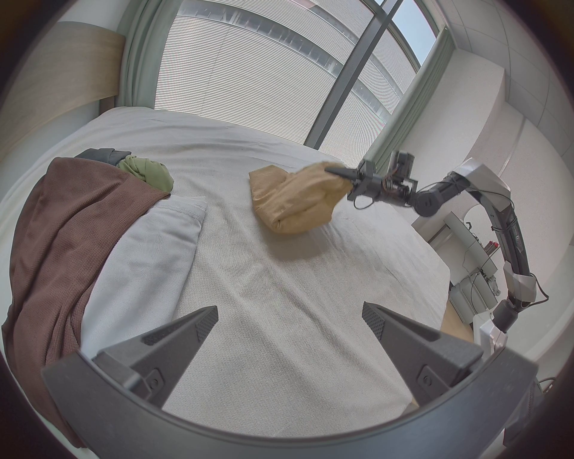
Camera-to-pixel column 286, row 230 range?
10.9 in

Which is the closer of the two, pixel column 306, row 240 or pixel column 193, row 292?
pixel column 193, row 292

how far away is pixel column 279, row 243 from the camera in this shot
11.4 in

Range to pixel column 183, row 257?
7.0 in

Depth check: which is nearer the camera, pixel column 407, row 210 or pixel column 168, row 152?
pixel column 168, row 152

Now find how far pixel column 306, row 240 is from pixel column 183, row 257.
9.1 in

